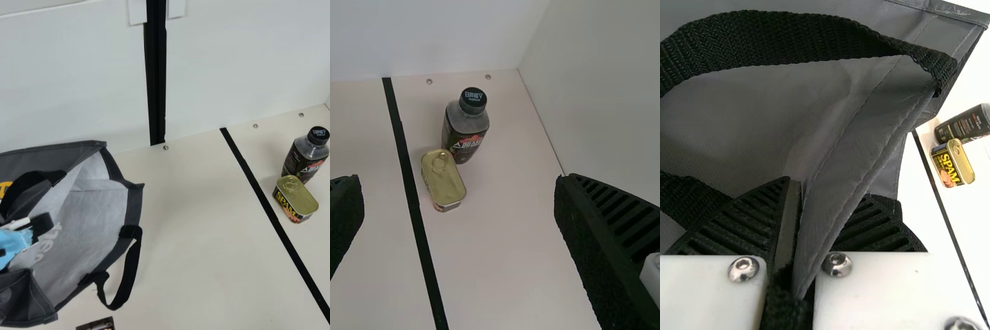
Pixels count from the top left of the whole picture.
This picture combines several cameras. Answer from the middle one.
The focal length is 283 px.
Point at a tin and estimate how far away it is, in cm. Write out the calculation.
Pixel: (443, 180)
Edge pixels: (431, 150), (453, 207)
Apparent size = sqrt((453 - 431)^2 + (207 - 150)^2) = 61 px
True size ≈ 10.7 cm
Distance = focal length * true size / apparent size = 283 * 10.7 / 61 = 49.6 cm
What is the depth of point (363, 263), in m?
0.432
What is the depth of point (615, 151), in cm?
45.9
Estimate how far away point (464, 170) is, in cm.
54.3
